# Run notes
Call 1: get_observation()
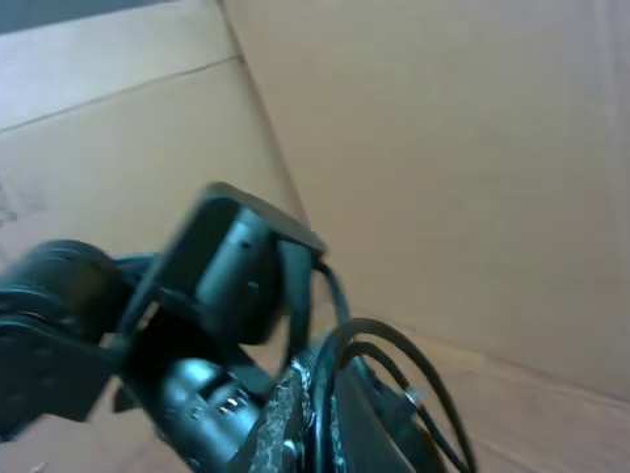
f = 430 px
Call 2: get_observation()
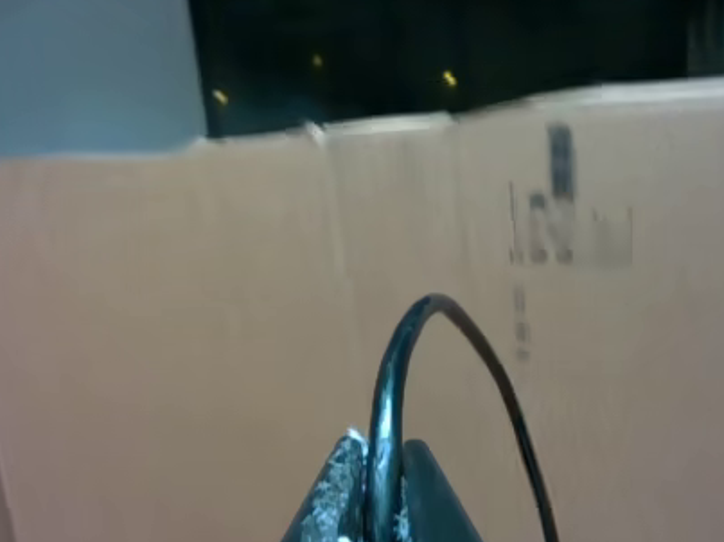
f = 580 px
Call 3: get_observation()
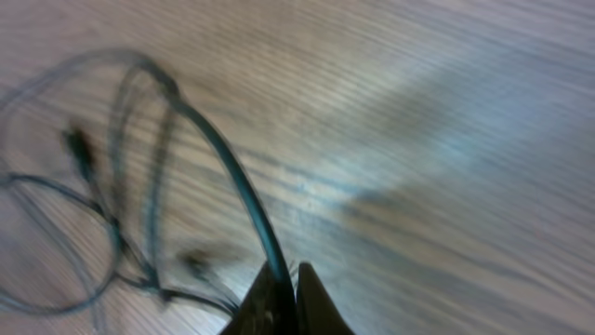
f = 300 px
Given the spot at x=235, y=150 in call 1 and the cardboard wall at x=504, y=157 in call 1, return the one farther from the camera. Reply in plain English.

the spot at x=235, y=150 in call 1

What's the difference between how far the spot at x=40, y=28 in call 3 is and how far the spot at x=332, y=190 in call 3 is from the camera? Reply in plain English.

Estimated 7.0cm.

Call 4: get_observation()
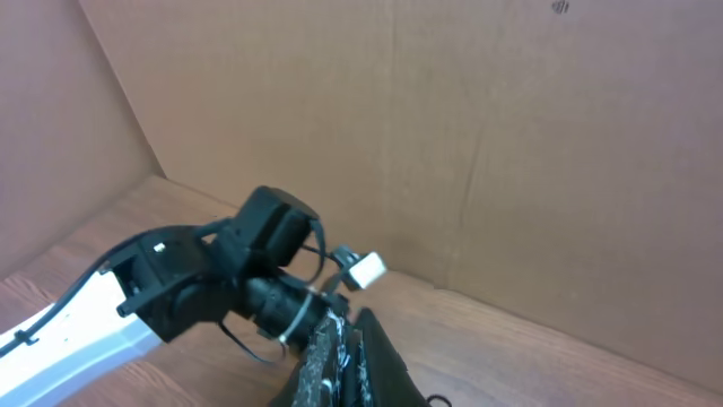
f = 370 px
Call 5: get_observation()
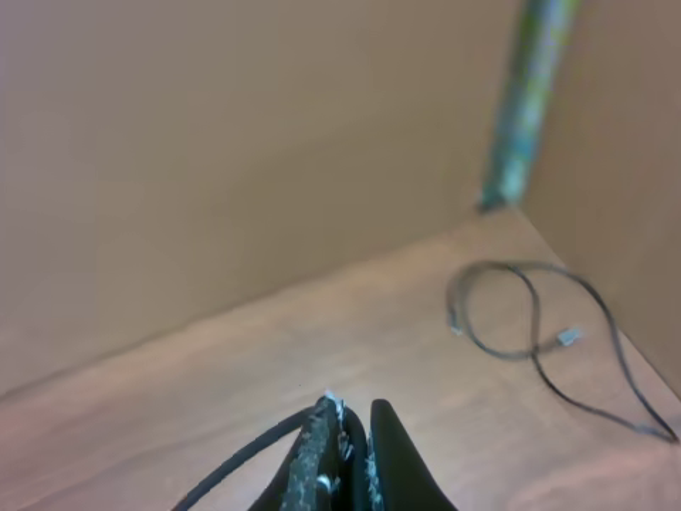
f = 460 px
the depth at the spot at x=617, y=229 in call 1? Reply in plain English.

It's roughly 48.8cm from the lens.

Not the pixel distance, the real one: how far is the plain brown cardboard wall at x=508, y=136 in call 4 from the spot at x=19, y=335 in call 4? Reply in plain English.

Best guess: 51.1cm.

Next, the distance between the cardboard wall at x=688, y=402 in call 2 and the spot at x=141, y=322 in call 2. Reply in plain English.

They're about 64.8cm apart.

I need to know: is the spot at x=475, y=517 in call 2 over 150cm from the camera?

Nope

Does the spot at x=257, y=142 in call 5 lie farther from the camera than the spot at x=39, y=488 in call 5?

Nope

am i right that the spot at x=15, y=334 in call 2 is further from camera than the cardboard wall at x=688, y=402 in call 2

Yep

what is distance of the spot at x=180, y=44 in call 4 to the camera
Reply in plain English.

66.3cm, roughly.

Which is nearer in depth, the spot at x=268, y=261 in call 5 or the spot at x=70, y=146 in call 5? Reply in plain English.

The spot at x=70, y=146 in call 5, by the look of it.

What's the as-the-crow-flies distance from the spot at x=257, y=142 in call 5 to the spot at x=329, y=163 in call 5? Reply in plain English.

Approximately 9.5cm.

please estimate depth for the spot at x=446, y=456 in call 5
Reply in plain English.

Its depth is about 54.2cm.

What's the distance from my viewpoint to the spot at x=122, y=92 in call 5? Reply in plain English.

The spot at x=122, y=92 in call 5 sits about 41.1cm away.

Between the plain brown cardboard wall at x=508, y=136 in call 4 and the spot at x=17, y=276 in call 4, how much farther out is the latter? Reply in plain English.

It's 34.5cm deeper.

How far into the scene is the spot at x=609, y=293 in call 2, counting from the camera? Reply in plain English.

Roughly 52.1cm.

